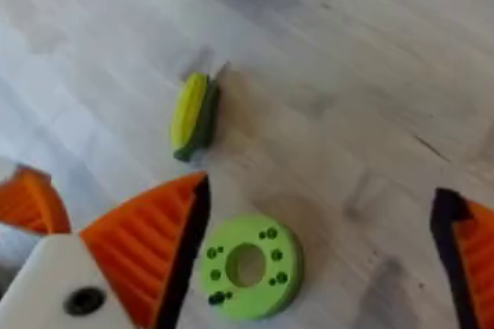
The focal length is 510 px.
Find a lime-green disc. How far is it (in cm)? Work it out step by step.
Pixel: (243, 301)
Opposite edges: (251, 215), (251, 318)
Apparent span = 318 - 215 = 103 px
Actual span ~ 8.4 cm
Distance = focal length * actual span / apparent span = 510 * 8.4 / 103 = 41.6 cm
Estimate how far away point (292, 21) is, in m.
0.499
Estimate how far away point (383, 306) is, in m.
0.400
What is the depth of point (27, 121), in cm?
57.4
